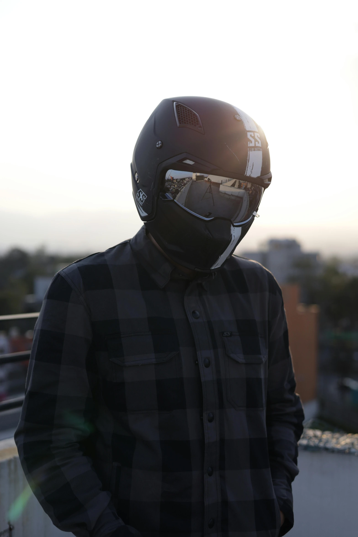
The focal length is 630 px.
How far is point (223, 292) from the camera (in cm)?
122.1
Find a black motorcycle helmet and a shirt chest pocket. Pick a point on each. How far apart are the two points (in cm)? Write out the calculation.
Black motorcycle helmet: at (200, 179), depth ~ 116.3 cm
Shirt chest pocket: at (144, 373), depth ~ 107.4 cm
Gap across the image ~ 35.5 cm
Depth gap = 116.3 - 107.4 = 8.9 cm
Total distance = sqrt(gap across the image**2 + depth gap**2) = sqrt(35.5**2 + 8.9**2) = 36.6 cm
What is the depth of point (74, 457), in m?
1.038
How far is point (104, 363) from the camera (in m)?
1.074
